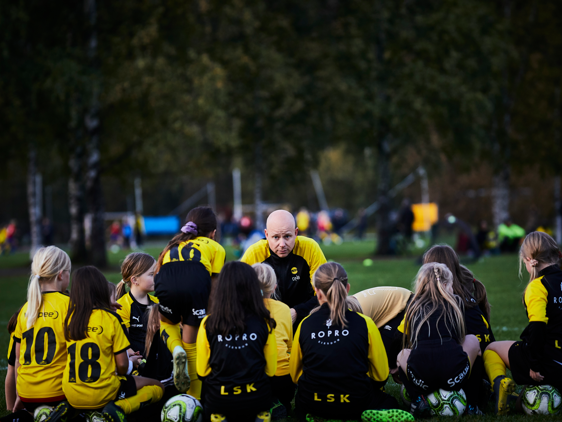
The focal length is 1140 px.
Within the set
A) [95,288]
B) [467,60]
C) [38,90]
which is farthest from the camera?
[467,60]

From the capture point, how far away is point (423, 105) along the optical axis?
135ft

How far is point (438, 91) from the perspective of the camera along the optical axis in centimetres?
4101

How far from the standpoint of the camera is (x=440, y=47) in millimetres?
41756

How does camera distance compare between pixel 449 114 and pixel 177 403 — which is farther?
pixel 449 114

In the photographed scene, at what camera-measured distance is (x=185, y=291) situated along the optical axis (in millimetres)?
8761

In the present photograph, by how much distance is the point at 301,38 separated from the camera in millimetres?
48559

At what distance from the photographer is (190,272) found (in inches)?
348

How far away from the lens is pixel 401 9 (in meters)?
43.0

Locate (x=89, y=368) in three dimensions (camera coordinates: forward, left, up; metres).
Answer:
(8.14, 1.36, -1.12)

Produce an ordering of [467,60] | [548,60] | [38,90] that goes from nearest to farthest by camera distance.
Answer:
1. [38,90]
2. [467,60]
3. [548,60]

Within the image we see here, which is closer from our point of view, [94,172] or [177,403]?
[177,403]

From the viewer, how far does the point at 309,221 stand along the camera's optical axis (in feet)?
257

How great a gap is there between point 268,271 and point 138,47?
29610 mm

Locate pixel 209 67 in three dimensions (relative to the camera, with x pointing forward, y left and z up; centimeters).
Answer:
(3820, 237, 479)

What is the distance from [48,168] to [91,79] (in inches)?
1225

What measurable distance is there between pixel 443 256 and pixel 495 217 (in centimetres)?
4289

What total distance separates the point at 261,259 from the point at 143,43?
2730cm

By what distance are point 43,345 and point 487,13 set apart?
3695 centimetres

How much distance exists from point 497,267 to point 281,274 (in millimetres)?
21182

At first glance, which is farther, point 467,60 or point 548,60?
point 548,60

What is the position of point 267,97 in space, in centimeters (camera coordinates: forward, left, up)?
(4900, 59, 486)

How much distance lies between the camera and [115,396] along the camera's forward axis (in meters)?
8.39
